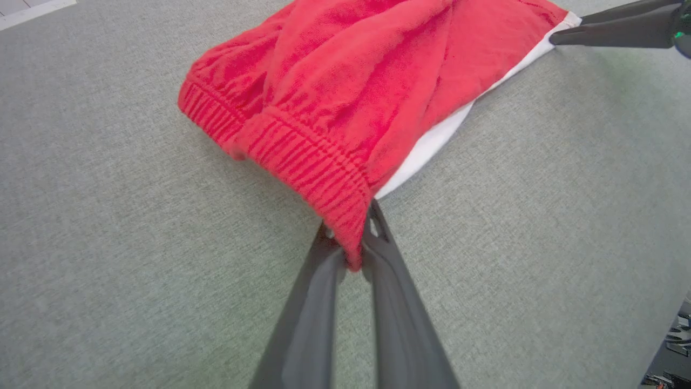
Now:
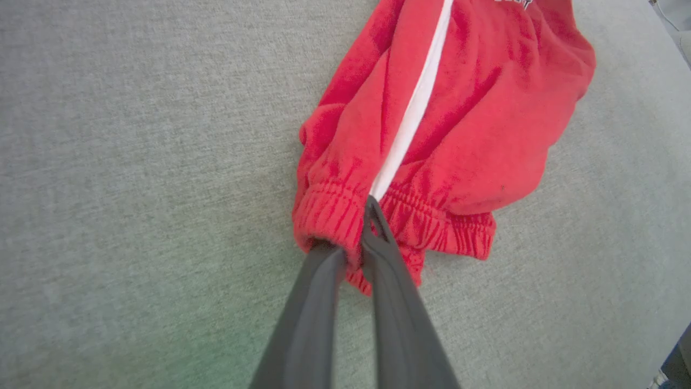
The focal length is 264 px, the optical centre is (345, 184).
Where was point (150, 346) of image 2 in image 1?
[117, 330]
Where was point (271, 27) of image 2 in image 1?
[182, 68]
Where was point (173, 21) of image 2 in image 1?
[106, 88]
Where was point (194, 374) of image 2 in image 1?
[155, 347]
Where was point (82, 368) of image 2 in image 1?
[69, 358]
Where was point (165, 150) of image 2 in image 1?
[110, 180]
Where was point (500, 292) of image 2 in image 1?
[436, 223]
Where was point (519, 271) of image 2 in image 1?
[453, 201]
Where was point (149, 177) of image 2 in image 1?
[101, 202]
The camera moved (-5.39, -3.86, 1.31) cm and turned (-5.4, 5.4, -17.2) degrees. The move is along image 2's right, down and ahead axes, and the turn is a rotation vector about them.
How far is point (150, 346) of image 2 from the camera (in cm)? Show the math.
In image 1: (117, 330)
Lens distortion: too large to triangulate
Depth by eye ≈ 9.2 cm
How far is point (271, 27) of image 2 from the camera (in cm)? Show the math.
In image 1: (182, 68)
Lens distortion: small
With the camera's turn undone = (182, 68) rotated by (5.4, -5.4, 17.2) degrees = (187, -25)
Shift in x = 187 − 271 = -84 px
Pixels from centre = 187 − 345 = -158 px
Depth = (focal length × move right − pixels from centre × move ahead) / shift = (264 × (-5.39) − (-158) × 1.31) / (-84) = (-1422.96 − (-206.98)) / (-84) = -1215.98 / (-84) = 14.5 cm
